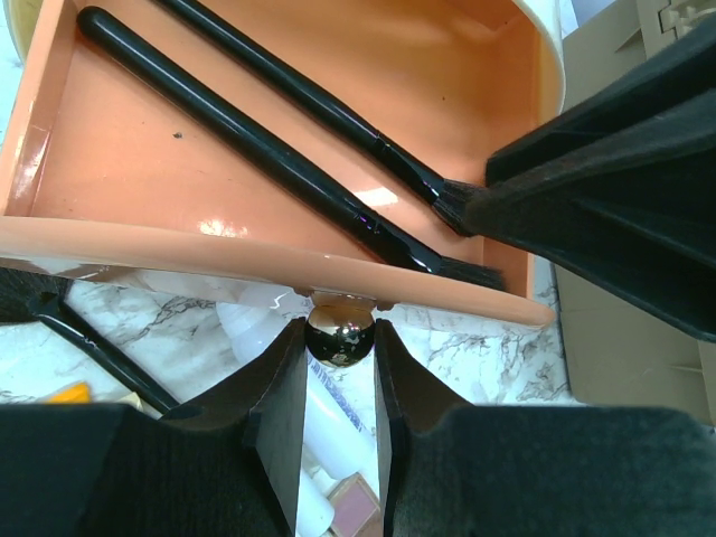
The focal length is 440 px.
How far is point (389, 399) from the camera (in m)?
0.083
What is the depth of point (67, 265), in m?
0.105
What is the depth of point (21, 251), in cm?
9.3
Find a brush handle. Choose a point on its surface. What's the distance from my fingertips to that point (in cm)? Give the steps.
Where the fingertips would meet: at (341, 329), depth ~ 14.9 cm
Brush handle: at (297, 86), depth ~ 16.5 cm
Forward = object depth - fingertip depth = 16.5 - 14.9 = 1.6 cm
Right of the fingertips ~ -1.8 cm
Down from the fingertips ~ -9.0 cm
Straight-line distance = sqrt(forward**2 + right**2 + down**2) = sqrt(1.6**2 + (-1.8)**2 + (-9.0)**2) = 9.3 cm
